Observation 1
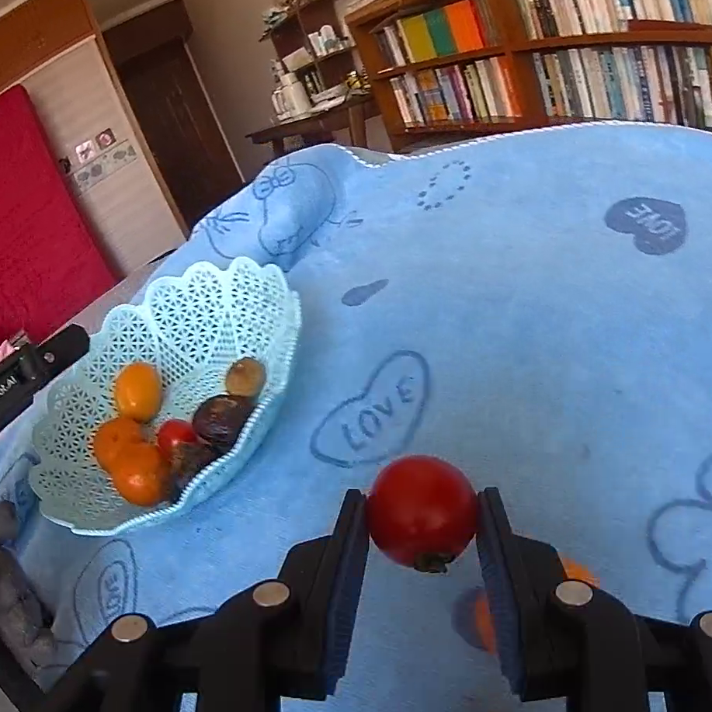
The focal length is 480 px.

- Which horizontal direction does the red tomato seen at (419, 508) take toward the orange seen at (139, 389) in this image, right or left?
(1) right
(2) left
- (2)
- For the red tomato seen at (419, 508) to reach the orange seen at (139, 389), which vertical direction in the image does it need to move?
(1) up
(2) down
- (1)
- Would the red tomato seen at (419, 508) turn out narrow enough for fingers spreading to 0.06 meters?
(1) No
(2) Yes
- (2)
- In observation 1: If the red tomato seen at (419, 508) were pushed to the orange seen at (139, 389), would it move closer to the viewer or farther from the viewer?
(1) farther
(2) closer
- (1)
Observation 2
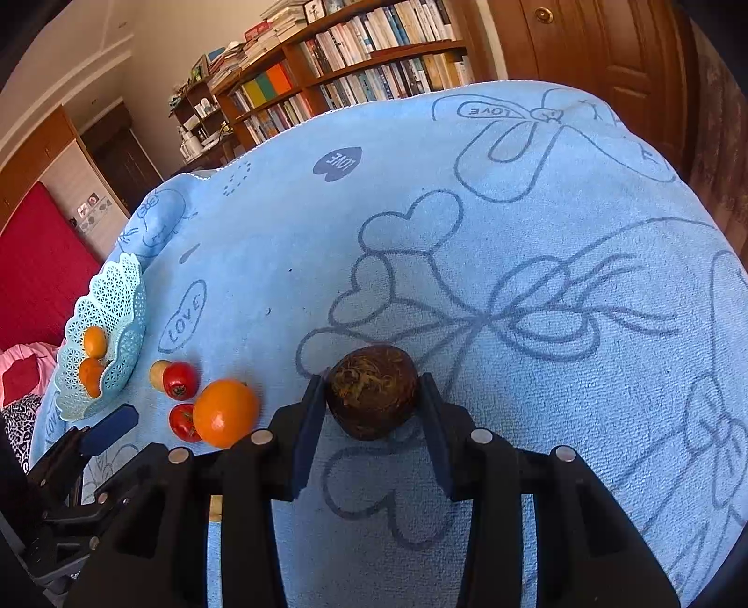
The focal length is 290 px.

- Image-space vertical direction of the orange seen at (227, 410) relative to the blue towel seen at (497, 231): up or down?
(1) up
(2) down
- (2)
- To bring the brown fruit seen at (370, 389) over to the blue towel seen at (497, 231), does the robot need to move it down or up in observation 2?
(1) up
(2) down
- (1)
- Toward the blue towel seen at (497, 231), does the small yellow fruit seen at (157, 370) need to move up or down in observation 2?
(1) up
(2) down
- (1)
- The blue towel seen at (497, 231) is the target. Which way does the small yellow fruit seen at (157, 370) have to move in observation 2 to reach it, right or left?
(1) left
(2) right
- (2)
